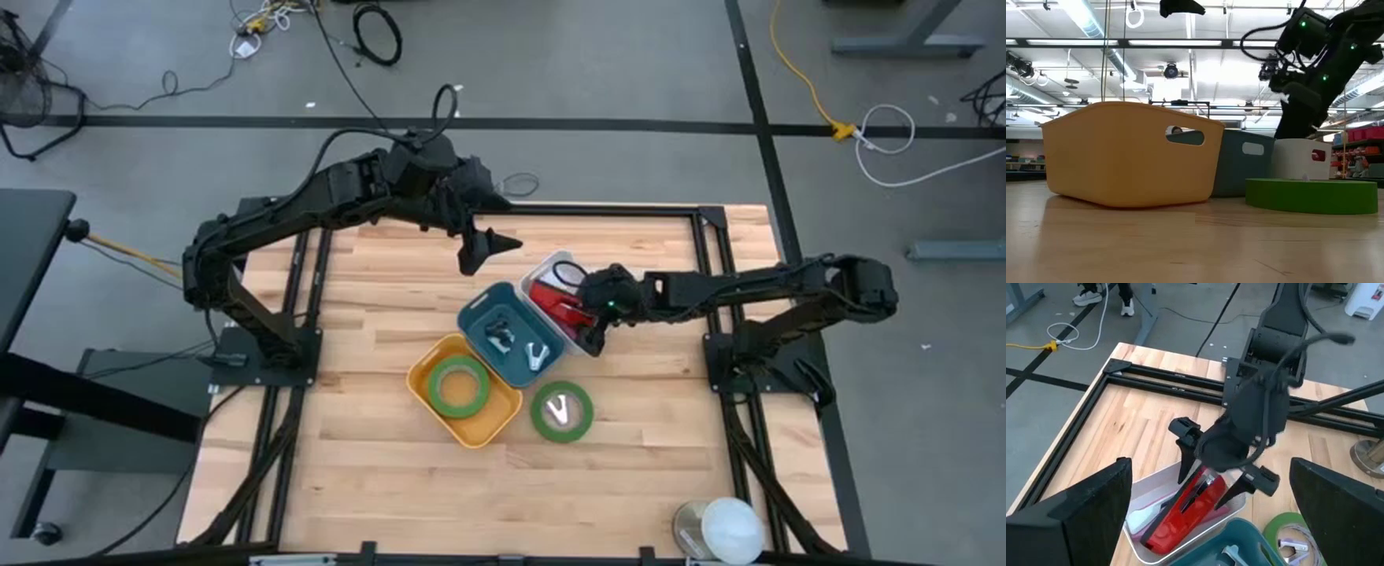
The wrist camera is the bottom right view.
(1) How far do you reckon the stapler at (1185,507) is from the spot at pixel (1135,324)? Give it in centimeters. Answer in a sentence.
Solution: The Euclidean distance from the stapler at (1185,507) to the spot at pixel (1135,324) measures 242.6 cm.
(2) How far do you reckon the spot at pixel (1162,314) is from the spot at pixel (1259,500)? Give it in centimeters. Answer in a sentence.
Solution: The Euclidean distance from the spot at pixel (1162,314) to the spot at pixel (1259,500) measures 255.5 cm.
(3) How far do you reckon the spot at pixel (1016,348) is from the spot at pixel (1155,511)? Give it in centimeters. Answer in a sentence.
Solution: The Euclidean distance from the spot at pixel (1016,348) to the spot at pixel (1155,511) measures 226.3 cm.
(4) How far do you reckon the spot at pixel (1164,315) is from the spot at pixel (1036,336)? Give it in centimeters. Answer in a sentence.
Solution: The Euclidean distance from the spot at pixel (1164,315) to the spot at pixel (1036,336) measures 121.2 cm.
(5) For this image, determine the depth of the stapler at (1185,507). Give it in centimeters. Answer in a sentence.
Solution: The camera is separated from the stapler at (1185,507) by 40.2 cm.
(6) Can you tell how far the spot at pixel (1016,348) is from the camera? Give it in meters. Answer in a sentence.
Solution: In camera coordinates, the spot at pixel (1016,348) has a depth of 2.036 m.
